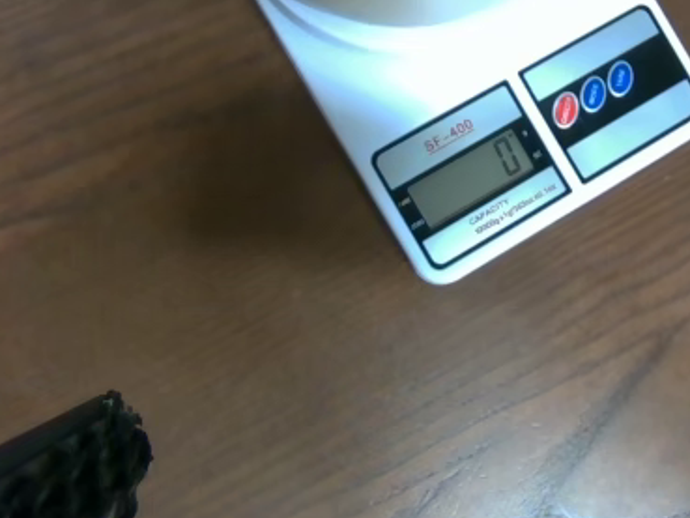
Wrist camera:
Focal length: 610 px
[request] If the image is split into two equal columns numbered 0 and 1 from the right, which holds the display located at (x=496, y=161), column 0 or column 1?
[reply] column 0
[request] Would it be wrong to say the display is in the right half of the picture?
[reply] no
